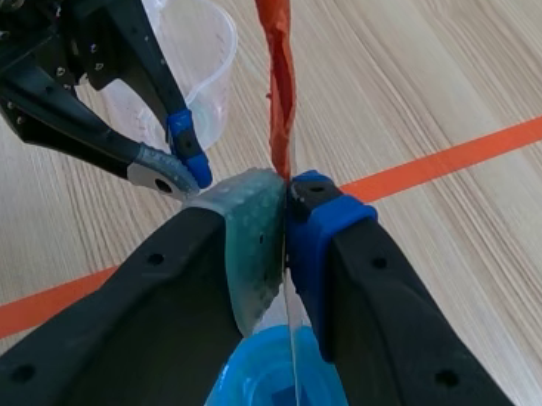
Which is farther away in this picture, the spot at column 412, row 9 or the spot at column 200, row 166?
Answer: The spot at column 412, row 9
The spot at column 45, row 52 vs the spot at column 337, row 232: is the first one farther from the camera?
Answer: Yes
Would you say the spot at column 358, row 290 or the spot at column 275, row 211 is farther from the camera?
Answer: The spot at column 275, row 211
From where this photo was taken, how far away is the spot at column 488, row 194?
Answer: 427mm
